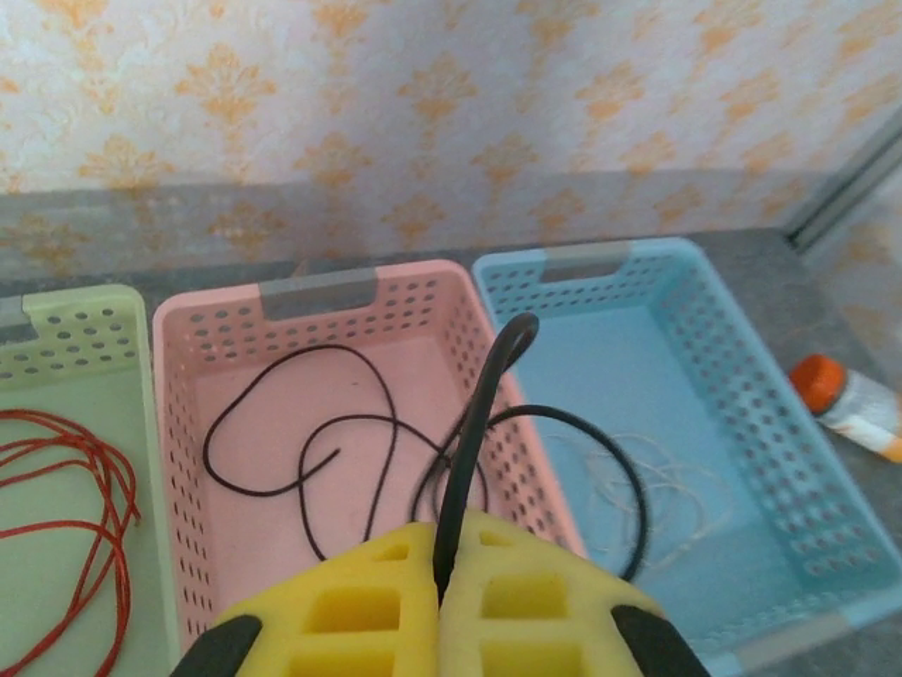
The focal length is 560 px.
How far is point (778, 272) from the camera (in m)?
0.607
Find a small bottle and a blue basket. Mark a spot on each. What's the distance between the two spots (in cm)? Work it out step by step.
Small bottle: at (850, 402), depth ≈ 46.2 cm
Blue basket: at (646, 349), depth ≈ 50.4 cm
Difference in the image plane ≈ 16.4 cm
Depth difference = 50.4 - 46.2 = 4.2 cm
Distance = √(difference in the image plane² + depth difference²) = √(16.4² + 4.2²) = 16.9 cm
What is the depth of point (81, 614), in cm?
31.4
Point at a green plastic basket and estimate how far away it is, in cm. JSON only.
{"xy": [73, 346], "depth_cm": 35.6}
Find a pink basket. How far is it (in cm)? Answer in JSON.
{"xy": [412, 316], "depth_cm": 42.6}
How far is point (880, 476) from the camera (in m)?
0.482
